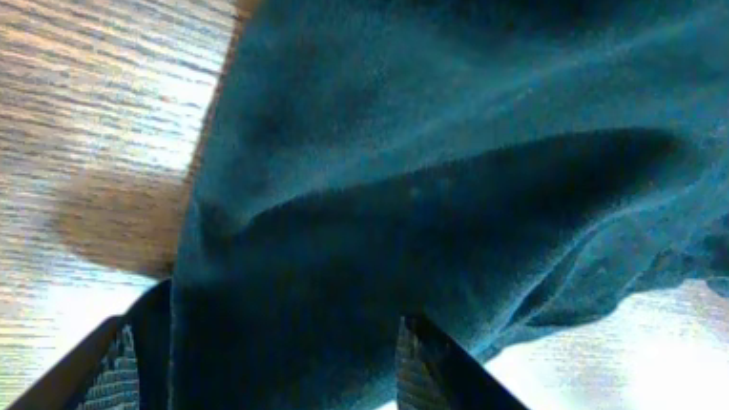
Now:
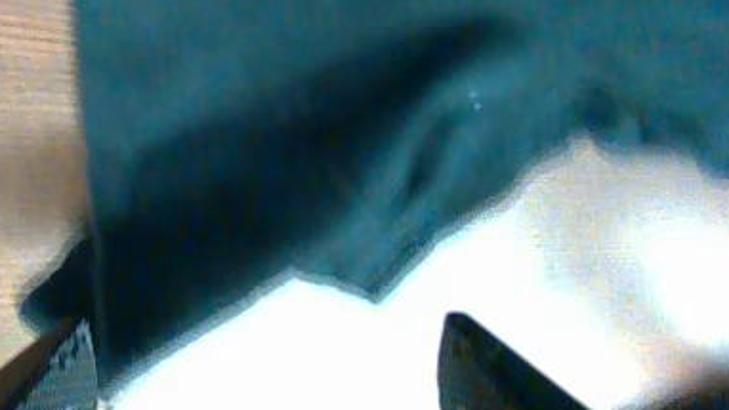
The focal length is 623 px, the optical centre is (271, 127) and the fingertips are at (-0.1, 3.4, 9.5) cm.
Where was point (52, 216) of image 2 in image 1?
[123, 258]
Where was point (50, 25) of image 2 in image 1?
[198, 49]
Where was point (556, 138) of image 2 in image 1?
[674, 273]
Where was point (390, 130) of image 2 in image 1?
[536, 243]
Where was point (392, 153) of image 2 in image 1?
[530, 268]
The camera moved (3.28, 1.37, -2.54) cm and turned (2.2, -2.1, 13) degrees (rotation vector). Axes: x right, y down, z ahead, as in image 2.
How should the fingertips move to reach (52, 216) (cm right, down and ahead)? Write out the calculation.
In image 1: (123, 258)
Lens distortion: small
Corrected for the turn = (123, 258) rotated by (-2.2, 2.1, -13) degrees = (181, 310)
Shift in x = 181 - 52 = 129 px
Pixels from centre = 181 - 271 = -90 px
Depth = (focal length * move right - pixels from centre * move ahead) / shift = (623 * 3.28 - (-90) * (-2.54)) / 129 = (2043.44 - 228.6) / 129 = 1814.84 / 129 = 14.1 cm
Right of the camera = (x - centre x) * depth / focal length = (52 - 271) * 14.1 / 623 = -5.0 cm
Down from the camera = (y - centre y) * depth / focal length = (216 - 127) * 14.1 / 623 = 2.0 cm
From the fingertips = (right, down, depth) - fingertips = (-5.0, 2.0, 14.1) - (-0.1, 3.4, 9.5) = (-4.9, -1.4, 4.6) cm
Is that point where the fingertips would close? no
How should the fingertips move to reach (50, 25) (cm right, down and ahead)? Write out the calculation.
In image 1: (198, 49)
Lens distortion: small
Corrected for the turn = (198, 49) rotated by (-2.2, 2.1, -13) degrees = (208, 89)
Shift in x = 208 - 50 = 158 px
Pixels from centre = 208 - 271 = -63 px
Depth = (focal length * move right - pixels from centre * move ahead) / shift = (623 * 3.28 - (-63) * (-2.54)) / 158 = (2043.44 - 160.02) / 158 = 1883.42 / 158 = 11.9 cm
Right of the camera = (x - centre x) * depth / focal length = (50 - 271) * 11.9 / 623 = -4.2 cm
Down from the camera = (y - centre y) * depth / focal length = (25 - 127) * 11.9 / 623 = -1.9 cm
From the fingertips = (right, down, depth) - fingertips = (-4.2, -1.9, 11.9) - (-0.1, 3.4, 9.5) = (-4.1, -5.3, 2.4) cm
Is that point where the fingertips would close? no
